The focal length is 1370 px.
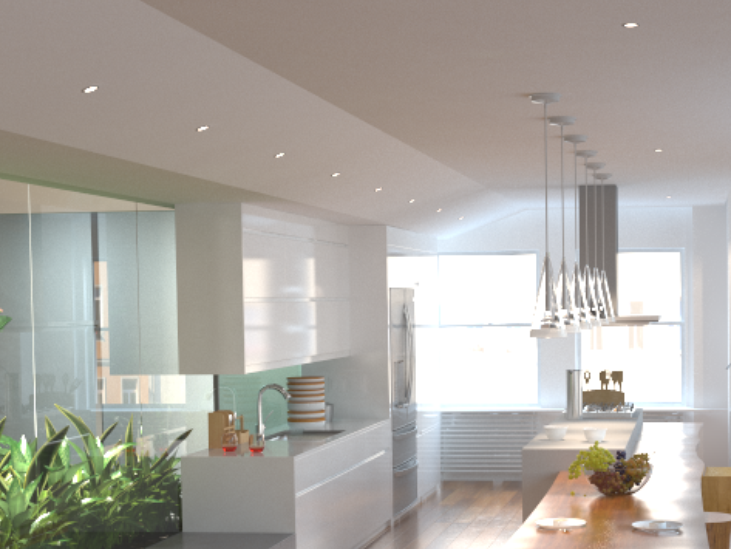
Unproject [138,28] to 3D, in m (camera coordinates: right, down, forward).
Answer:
(-0.65, -0.71, 4.15)

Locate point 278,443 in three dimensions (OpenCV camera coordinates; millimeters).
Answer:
(-540, 1062, 8708)

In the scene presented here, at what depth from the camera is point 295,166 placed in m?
6.95

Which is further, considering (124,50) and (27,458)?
(27,458)

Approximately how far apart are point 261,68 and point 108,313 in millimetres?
2566

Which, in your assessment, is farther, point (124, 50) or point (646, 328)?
point (646, 328)

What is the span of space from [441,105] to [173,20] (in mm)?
1957

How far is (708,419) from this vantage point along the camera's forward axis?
12.2 metres

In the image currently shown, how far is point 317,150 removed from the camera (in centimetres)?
676

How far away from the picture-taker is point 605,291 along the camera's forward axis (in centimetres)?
906

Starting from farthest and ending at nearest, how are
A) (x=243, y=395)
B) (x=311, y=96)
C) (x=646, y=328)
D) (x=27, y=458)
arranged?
1. (x=646, y=328)
2. (x=243, y=395)
3. (x=27, y=458)
4. (x=311, y=96)

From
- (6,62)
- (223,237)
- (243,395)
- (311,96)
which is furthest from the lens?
(243,395)

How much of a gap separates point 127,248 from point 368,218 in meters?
2.55

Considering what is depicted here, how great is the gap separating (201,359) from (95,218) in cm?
129

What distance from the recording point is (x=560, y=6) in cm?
393

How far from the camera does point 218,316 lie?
8031mm

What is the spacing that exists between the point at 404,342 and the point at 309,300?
5.18 feet

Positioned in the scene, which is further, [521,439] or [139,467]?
[521,439]

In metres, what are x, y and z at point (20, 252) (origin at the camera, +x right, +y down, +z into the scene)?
(-1.51, -0.09, 6.33)

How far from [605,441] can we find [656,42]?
4098 mm

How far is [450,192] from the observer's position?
32.1 feet

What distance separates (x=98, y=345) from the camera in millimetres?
7067

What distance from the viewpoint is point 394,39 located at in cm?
445
